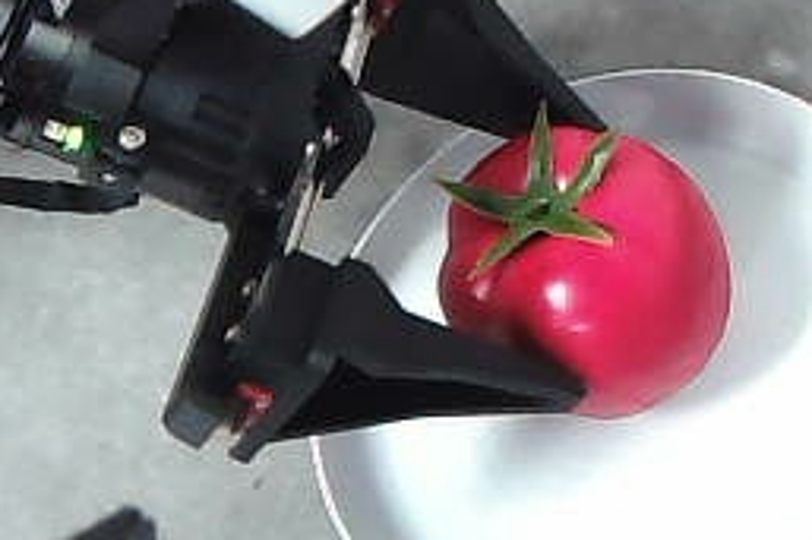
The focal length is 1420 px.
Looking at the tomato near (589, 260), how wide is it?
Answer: 8.1 centimeters
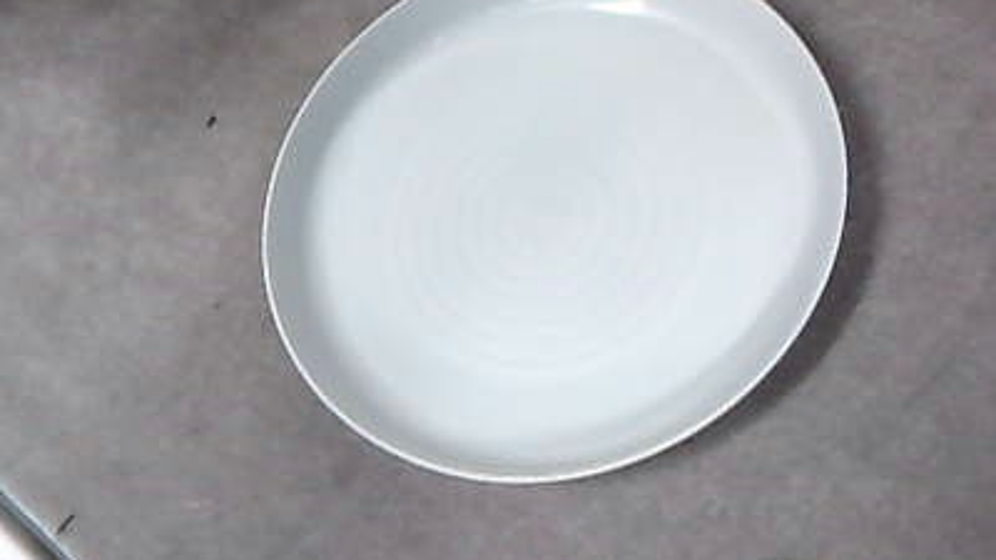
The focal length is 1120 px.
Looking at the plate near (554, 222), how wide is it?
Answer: 18.3 centimeters
